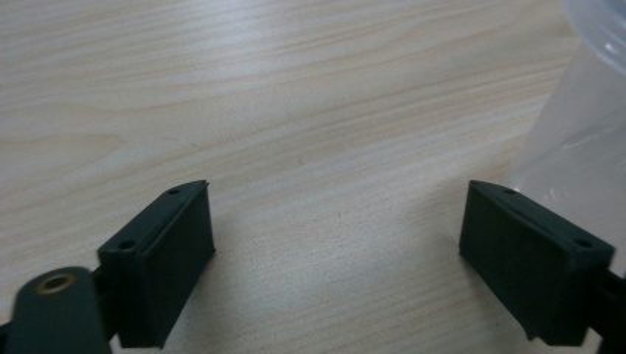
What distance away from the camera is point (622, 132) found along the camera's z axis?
0.414ft

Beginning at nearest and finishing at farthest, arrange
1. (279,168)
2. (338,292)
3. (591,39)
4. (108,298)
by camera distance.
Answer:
(108,298)
(338,292)
(279,168)
(591,39)

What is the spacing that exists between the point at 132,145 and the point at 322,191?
0.074 meters

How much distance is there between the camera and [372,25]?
0.154 metres

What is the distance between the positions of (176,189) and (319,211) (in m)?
0.048

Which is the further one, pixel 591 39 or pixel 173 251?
pixel 591 39

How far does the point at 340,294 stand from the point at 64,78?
0.145 m

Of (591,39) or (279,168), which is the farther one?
(591,39)

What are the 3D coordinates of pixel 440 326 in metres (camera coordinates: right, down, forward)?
(0.038, 0.045, 0.094)

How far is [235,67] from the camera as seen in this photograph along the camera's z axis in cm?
14.3

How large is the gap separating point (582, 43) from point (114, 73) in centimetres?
21.9

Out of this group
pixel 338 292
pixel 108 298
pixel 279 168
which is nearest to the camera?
pixel 108 298

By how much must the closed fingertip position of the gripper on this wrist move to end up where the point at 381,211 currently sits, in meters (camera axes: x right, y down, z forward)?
(0.014, 0.006, 0.000)

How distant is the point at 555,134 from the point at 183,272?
143 millimetres

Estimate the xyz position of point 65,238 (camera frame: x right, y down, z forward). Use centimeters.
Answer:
(-8.0, 2.0, 10.3)

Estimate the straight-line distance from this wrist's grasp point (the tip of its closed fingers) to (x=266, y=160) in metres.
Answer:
0.032

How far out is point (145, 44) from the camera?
14.9 cm

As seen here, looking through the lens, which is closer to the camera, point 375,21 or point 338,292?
point 338,292

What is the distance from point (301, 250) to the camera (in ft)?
0.343

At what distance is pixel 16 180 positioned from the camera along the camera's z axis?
0.112 m

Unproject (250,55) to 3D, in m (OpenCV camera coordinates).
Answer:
(-0.028, -0.056, 0.146)

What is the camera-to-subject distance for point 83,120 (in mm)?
126

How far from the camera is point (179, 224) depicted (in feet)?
0.245

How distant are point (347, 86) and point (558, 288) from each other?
0.099m

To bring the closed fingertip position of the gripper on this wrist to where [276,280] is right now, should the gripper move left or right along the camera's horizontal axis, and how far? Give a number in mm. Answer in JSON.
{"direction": "left", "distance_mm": 21}

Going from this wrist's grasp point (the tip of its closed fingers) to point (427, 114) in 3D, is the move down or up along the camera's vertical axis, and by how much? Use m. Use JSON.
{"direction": "up", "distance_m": 0.031}

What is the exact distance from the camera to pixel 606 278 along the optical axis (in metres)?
0.061
